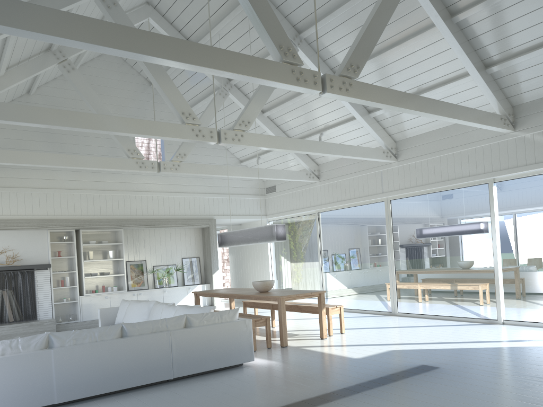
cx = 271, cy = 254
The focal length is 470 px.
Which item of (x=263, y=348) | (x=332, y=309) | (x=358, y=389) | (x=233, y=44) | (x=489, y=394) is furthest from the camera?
(x=233, y=44)

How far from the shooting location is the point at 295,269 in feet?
39.9

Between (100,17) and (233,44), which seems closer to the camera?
(100,17)

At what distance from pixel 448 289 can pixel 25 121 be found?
714 centimetres

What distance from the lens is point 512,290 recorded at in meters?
7.58

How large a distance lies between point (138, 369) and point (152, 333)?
422 millimetres

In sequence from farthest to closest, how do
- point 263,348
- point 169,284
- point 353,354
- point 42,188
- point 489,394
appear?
point 169,284 > point 42,188 > point 263,348 > point 353,354 > point 489,394

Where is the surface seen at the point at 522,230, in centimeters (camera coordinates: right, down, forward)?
(398, -39, 740)

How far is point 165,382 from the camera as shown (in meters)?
5.28

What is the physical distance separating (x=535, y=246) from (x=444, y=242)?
157 cm

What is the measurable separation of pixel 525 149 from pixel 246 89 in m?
5.50

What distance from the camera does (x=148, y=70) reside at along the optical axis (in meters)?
6.33

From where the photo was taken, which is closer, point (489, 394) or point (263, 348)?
point (489, 394)

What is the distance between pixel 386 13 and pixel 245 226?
8775 millimetres

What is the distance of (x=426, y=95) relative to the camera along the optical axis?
308 inches

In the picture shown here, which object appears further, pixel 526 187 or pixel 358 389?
pixel 526 187

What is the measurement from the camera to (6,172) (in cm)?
935

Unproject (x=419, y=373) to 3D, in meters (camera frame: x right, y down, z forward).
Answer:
(1.59, 1.27, 5.00)

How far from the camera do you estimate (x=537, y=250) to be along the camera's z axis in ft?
23.7

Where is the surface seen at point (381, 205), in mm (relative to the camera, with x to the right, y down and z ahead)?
(2267, -1013, 9679)

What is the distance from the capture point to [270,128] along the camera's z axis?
10.4 m

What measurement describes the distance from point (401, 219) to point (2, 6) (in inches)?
297

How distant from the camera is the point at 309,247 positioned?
1167 cm
